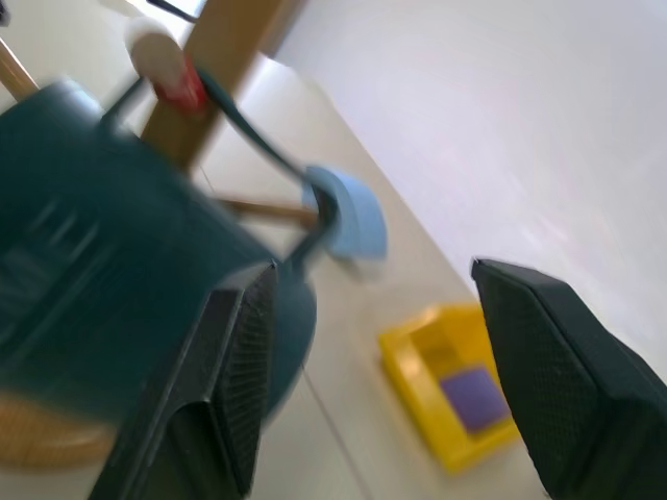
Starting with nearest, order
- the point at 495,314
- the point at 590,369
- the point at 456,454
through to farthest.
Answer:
1. the point at 590,369
2. the point at 495,314
3. the point at 456,454

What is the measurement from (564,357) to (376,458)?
0.992 feet

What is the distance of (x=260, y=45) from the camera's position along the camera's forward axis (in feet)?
0.425

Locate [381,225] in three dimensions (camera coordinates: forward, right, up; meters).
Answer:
(0.502, 0.065, 0.030)

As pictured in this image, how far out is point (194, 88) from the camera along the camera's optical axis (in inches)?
5.05

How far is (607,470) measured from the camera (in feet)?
0.200

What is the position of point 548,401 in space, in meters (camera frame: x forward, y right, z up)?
(0.069, 0.037, -0.026)

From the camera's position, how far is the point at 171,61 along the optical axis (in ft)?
0.392

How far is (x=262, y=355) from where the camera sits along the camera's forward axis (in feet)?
0.277

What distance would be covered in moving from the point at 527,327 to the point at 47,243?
0.111 metres

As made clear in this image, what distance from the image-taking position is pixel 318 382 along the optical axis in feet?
1.140

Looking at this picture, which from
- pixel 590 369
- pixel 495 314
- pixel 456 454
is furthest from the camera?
pixel 456 454

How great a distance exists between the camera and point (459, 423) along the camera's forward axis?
34.9cm

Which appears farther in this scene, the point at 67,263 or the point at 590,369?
the point at 67,263

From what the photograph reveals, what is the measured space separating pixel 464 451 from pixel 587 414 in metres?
0.322

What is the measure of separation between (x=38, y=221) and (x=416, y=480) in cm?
33.8

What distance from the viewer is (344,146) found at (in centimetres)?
77.4

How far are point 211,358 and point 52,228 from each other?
2.66 inches

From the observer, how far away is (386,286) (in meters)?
0.513

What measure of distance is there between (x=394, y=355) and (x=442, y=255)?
0.337 metres

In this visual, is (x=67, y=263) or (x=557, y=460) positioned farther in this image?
(x=67, y=263)

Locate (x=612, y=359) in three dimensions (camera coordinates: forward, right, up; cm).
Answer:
(6.1, 4.3, -1.7)

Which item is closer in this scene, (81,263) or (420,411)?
(81,263)
